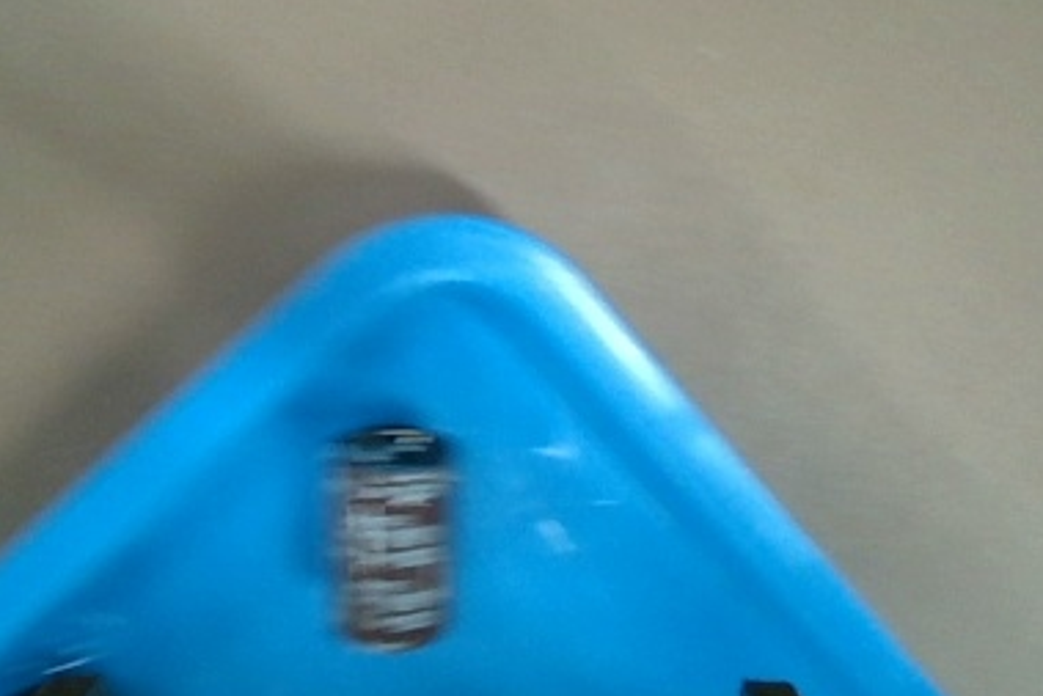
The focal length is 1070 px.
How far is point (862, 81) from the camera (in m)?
0.25
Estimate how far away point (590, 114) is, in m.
0.25
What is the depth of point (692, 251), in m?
0.26
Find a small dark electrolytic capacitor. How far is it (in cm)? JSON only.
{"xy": [392, 540], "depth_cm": 23.4}
